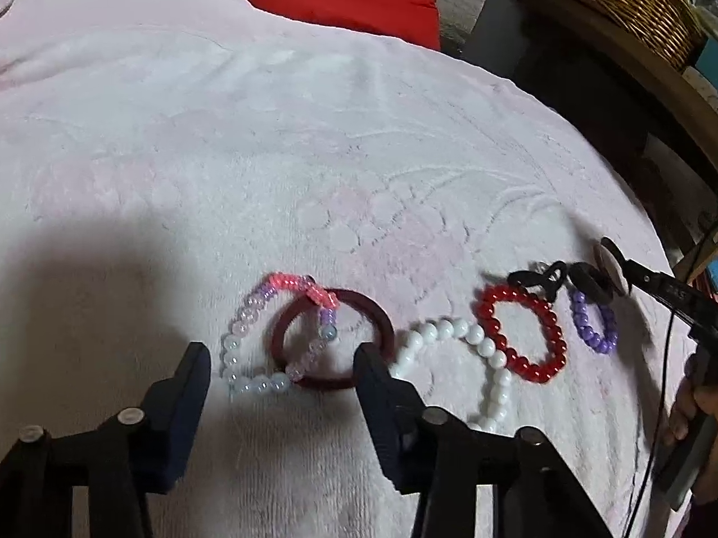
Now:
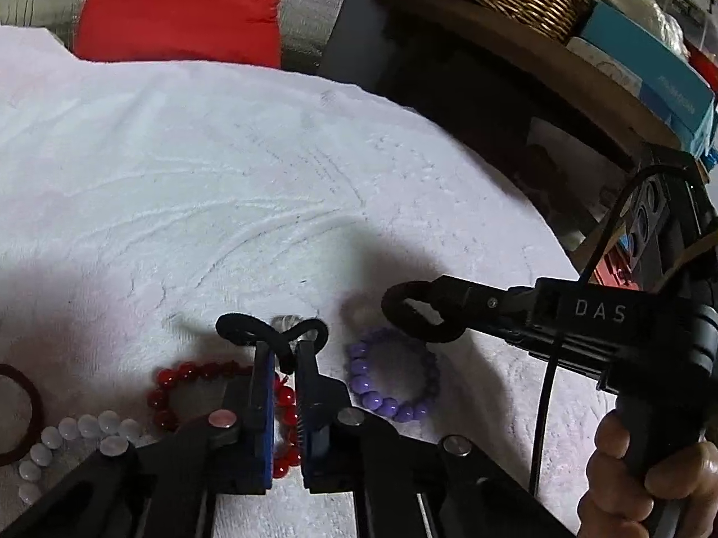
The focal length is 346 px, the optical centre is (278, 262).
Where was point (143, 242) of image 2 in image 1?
[437, 189]
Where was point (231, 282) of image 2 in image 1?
[504, 232]
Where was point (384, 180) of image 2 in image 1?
[560, 173]
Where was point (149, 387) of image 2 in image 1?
[476, 303]
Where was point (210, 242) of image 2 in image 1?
[482, 199]
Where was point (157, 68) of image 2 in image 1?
[352, 36]
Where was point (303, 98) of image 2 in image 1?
[481, 87]
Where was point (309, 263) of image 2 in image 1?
[541, 229]
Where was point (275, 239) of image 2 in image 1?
[518, 206]
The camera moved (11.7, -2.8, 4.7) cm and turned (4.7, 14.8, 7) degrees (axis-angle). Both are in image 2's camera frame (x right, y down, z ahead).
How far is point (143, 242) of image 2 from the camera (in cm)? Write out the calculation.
In image 1: (437, 189)
Lens distortion: too large to triangulate
Depth by eye ≈ 18.2 cm
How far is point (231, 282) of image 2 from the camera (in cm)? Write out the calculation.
In image 1: (504, 232)
Lens distortion: too large to triangulate
Depth by eye ≈ 17.9 cm
